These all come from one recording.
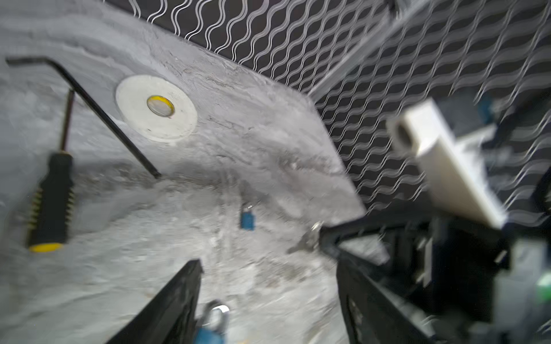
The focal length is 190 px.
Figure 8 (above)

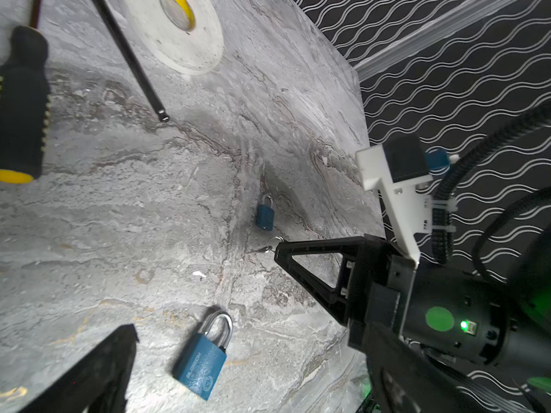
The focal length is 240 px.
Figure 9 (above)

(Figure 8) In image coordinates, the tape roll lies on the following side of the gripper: left.
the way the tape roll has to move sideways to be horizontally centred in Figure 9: right.
